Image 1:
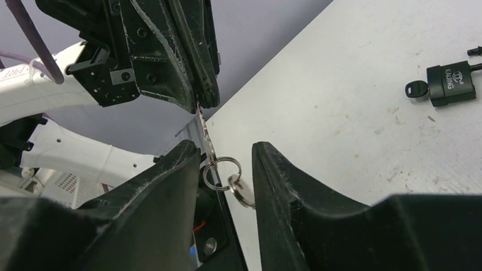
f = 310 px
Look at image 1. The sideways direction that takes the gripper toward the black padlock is right.
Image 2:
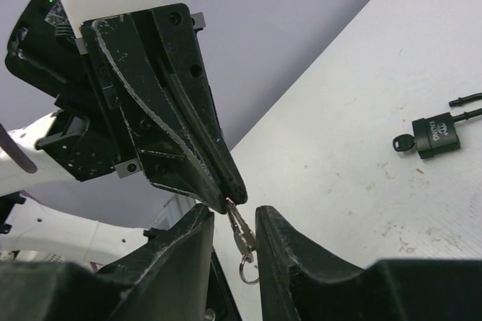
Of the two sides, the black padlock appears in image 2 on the right.
